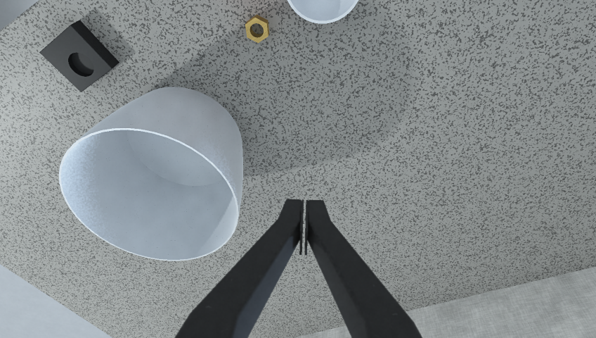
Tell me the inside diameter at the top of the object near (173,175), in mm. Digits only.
204
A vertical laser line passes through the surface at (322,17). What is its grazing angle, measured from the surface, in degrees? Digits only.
18
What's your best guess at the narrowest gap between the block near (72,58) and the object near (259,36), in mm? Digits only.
178
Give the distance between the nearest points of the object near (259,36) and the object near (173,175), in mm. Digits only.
100
